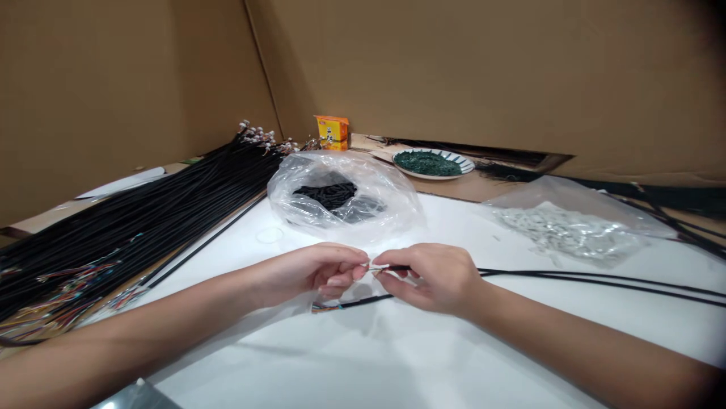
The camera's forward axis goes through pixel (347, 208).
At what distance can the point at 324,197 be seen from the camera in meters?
0.328

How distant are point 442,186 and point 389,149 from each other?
23.1cm

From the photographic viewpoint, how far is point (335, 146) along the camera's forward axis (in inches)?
19.17

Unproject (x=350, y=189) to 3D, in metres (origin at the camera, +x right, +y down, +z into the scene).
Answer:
(0.006, -0.049, 0.348)

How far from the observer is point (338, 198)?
33.4cm

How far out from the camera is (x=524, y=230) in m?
0.273

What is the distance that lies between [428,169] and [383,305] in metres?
0.365

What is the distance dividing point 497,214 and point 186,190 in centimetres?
53.3

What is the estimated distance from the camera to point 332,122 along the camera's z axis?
436mm

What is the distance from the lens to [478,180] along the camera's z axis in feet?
1.292

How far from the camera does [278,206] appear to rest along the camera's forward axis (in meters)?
0.254

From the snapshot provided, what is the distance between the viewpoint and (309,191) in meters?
0.343

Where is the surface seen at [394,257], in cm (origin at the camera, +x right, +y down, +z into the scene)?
(3.9, 5.4, 14.7)

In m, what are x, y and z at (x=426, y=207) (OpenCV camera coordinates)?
(0.145, -0.002, 0.325)

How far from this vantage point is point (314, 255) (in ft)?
0.490

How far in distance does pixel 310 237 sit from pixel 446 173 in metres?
0.343

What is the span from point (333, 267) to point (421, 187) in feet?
0.934
